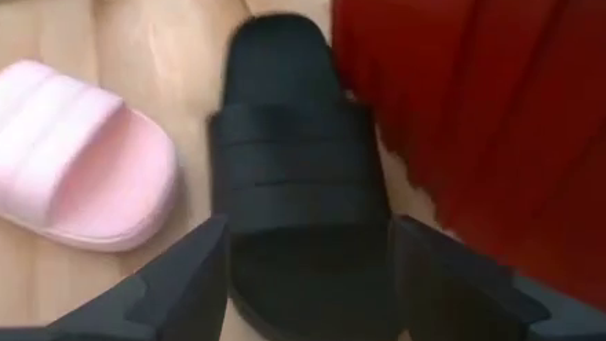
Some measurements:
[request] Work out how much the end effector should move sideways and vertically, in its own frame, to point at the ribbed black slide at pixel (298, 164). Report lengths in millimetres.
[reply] Right by 3 mm, then down by 35 mm.
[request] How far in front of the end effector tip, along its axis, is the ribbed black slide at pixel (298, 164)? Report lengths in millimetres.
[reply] Around 127 mm.
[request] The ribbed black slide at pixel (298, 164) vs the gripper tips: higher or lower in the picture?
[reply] Higher.
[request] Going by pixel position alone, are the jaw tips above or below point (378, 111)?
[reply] Below.
